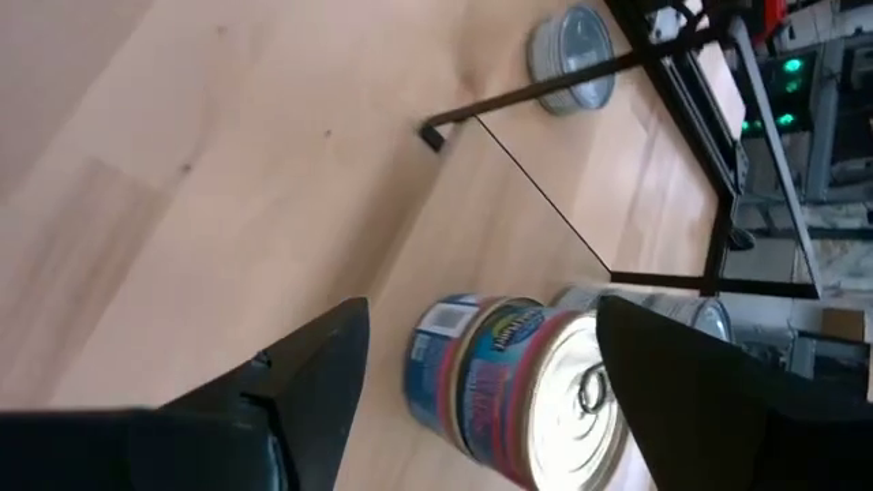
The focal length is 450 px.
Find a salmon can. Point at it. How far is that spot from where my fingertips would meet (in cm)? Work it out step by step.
Where the fingertips would meet: at (480, 323), depth ≈ 10.9 cm
Salmon can: at (450, 321), depth ≈ 22.4 cm
Forward = object depth - fingertip depth = 22.4 - 10.9 = 11.5 cm
Right of the fingertips ≈ -0.4 cm
Down from the fingertips ≈ 1.9 cm
Total distance = √(forward² + right² + down²) = √(11.5² + (-0.4)² + 1.9²) = 11.7 cm
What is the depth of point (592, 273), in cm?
34.9
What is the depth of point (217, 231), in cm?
21.7
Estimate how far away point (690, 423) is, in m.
0.07
